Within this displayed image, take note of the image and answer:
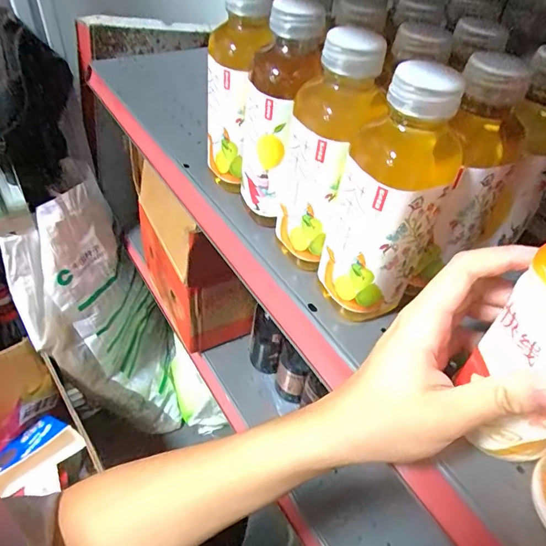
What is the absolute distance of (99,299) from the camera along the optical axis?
2.710 feet

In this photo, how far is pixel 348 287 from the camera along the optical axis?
1.057 feet

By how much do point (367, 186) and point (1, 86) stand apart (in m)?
0.740

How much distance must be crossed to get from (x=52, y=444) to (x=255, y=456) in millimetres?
697

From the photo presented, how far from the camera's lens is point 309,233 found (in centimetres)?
35.3

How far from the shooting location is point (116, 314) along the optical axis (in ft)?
2.938

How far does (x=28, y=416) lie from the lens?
0.882m

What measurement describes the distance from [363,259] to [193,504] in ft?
0.657

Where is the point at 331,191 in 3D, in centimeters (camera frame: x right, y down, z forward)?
(4.3, -6.0, 32.0)

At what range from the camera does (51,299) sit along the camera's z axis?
77.3cm

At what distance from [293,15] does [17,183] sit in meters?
0.620

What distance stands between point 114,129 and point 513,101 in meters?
0.766

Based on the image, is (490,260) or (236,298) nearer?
(490,260)

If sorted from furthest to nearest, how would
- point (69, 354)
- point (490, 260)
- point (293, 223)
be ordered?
point (69, 354), point (293, 223), point (490, 260)

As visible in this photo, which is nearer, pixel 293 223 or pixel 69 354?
pixel 293 223

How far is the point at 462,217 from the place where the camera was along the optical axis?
0.311 m

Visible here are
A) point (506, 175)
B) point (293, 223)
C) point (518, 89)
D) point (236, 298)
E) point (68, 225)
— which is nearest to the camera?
point (518, 89)

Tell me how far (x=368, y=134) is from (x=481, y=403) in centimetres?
17.0

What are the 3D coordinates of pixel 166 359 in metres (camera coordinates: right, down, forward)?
(-0.264, 0.215, 1.073)

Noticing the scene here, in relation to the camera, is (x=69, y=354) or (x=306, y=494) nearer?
(x=306, y=494)

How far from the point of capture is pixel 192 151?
540 millimetres

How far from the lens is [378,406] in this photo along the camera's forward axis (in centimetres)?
24.6

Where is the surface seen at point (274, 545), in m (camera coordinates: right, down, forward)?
(0.004, 0.510, 0.811)
